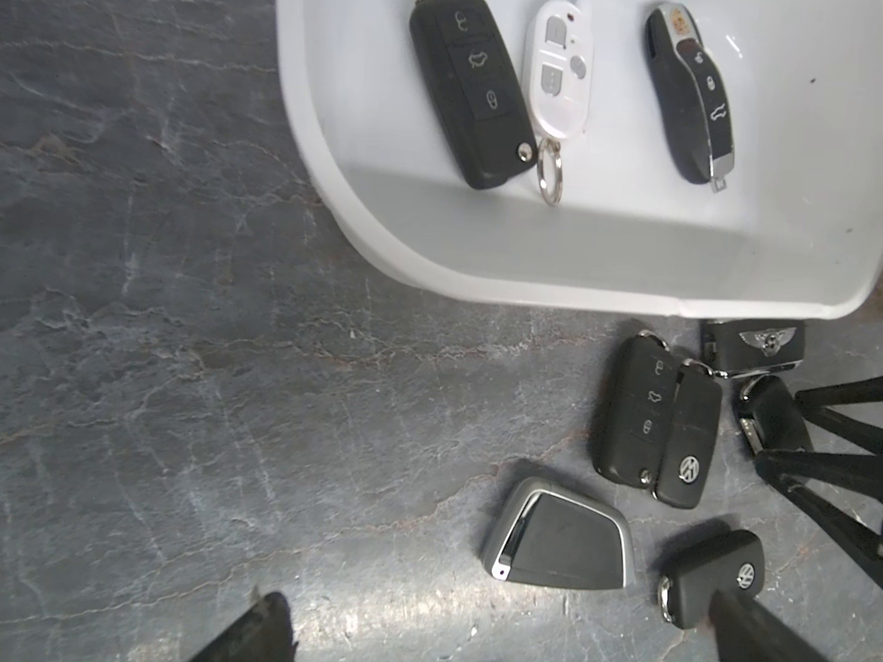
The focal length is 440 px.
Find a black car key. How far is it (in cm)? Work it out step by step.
Location: (463, 59)
Edge pixels: (430, 98), (513, 67)
Apparent span = √((513 − 430)² + (98 − 67)²) = 89 px
True span ≈ 3.4 cm
Depth = focal length × true span ÷ apparent span = 440 × 3.4 ÷ 89 = 16.8 cm
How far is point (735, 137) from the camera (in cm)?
24.0
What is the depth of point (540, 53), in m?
0.18
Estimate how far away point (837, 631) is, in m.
0.30
